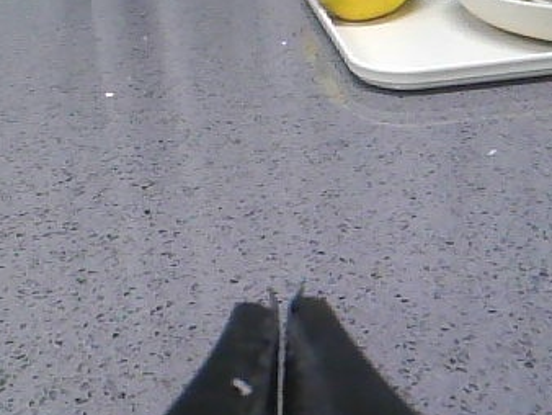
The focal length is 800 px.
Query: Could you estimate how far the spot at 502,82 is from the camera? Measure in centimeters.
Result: Depth: 42 centimeters.
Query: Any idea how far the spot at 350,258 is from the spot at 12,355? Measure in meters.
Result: That's roughly 0.11 meters.
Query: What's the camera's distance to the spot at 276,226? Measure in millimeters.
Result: The depth is 300 millimeters.
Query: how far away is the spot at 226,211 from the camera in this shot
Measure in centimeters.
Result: I'd estimate 31 centimeters.
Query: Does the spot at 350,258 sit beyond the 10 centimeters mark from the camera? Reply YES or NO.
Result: YES.
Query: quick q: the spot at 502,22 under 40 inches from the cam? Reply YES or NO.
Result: YES.
